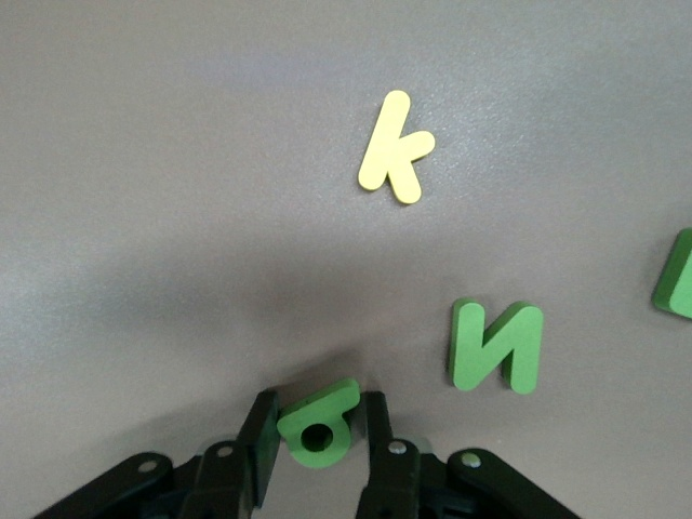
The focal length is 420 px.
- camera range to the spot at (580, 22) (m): 0.14
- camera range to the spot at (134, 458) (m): 0.11
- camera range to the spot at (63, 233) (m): 0.15
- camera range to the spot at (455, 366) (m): 0.15
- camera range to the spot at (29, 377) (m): 0.15
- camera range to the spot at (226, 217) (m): 0.15
